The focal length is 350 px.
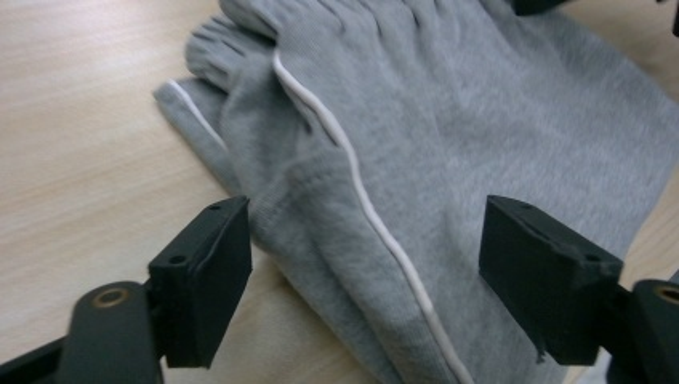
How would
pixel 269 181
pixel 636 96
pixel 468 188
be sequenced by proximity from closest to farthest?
pixel 269 181, pixel 468 188, pixel 636 96

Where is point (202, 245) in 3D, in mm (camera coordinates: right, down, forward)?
(-27, 10, 68)

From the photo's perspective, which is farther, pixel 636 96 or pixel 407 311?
pixel 636 96

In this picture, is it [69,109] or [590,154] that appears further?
[590,154]

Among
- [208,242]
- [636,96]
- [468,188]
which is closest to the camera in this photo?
[208,242]

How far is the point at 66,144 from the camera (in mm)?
133

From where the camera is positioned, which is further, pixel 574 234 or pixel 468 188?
pixel 468 188

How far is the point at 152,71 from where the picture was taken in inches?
6.24

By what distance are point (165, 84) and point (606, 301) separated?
160mm

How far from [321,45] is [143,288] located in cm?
8.0

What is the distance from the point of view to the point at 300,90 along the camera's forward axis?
0.290ft

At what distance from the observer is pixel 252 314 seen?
0.377ft

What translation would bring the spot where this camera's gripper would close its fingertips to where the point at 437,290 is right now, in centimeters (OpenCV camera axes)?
(1.7, 1.9, -2.0)

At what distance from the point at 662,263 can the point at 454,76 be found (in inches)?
4.95

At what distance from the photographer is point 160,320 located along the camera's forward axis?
0.206ft

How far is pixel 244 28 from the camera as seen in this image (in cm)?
13.4

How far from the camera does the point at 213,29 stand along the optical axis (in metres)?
0.139

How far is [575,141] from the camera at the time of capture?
0.171 meters

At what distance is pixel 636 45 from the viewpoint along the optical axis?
24.5cm

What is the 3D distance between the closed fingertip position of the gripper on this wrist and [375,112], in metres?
0.034

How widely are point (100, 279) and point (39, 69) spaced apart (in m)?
0.103

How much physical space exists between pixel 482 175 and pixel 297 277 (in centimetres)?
8.3

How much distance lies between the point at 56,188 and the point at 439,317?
136 mm

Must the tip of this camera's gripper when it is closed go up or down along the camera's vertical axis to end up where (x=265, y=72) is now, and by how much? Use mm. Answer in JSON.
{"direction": "up", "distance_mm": 42}

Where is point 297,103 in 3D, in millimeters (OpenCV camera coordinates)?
(-11, -23, 89)

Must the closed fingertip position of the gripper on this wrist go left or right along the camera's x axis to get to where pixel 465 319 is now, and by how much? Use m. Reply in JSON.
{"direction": "right", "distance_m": 0.024}

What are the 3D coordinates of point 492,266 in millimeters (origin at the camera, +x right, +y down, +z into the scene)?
(40, 20, 91)
